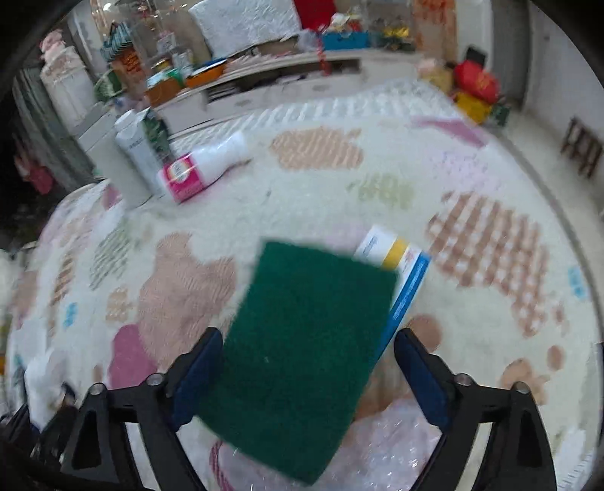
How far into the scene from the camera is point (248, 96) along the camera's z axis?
4.075 ft

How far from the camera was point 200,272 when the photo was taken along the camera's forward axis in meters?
0.177

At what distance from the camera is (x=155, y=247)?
0.678ft

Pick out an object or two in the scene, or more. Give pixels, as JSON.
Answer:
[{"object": "floor", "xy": [544, 151]}, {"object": "green-and-yellow sponge", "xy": [306, 340]}]

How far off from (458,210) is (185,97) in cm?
183.1

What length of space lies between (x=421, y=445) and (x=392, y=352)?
0.206 feet

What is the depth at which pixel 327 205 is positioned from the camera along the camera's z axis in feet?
0.629

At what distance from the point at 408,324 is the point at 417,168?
16.4 centimetres

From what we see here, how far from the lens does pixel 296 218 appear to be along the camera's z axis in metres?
0.189

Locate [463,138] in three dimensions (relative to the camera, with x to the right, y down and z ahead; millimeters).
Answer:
(219, -179, 227)

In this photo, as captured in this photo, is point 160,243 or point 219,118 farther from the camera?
point 219,118

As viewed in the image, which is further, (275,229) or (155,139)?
(155,139)

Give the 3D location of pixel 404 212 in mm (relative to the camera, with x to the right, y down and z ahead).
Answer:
(82, -46, 175)

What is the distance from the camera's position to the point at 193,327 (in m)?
0.155

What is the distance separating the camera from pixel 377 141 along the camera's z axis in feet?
0.784

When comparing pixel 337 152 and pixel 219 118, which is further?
pixel 219 118

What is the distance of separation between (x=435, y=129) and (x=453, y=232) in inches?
7.75

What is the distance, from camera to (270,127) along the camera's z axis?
30.4cm
